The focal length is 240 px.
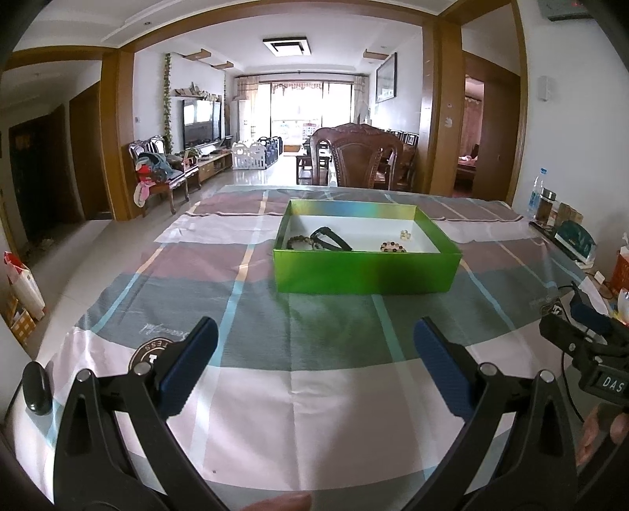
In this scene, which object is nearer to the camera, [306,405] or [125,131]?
[306,405]

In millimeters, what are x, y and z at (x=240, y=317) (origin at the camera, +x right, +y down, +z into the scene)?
(-98, 89, 297)

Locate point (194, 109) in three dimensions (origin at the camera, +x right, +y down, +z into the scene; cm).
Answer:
(-227.9, -263.3, 357.6)

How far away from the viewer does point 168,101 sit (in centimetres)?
276.0

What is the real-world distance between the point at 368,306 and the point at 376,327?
39 mm

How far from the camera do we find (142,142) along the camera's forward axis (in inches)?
95.49

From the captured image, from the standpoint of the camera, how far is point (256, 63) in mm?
4161

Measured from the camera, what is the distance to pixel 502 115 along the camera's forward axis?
6.788 feet

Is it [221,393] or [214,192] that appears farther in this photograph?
[214,192]

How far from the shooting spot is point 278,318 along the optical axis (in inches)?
11.79

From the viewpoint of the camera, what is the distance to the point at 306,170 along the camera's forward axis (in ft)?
12.178

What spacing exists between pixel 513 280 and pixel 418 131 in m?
2.740

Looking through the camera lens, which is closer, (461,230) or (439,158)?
(461,230)

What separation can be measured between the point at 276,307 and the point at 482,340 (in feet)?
0.962

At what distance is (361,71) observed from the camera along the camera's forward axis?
4.547 m

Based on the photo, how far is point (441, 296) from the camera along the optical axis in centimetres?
34.0

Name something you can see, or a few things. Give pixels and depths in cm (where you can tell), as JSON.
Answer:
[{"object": "reddish bead bracelet", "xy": [392, 247]}, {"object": "black band", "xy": [331, 239]}, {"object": "green box", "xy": [365, 272], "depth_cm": 32.4}, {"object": "wooden chair", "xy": [359, 160], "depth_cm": 107.8}, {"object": "dark bead bracelet", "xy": [301, 239]}]

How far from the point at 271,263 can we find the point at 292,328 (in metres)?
0.150
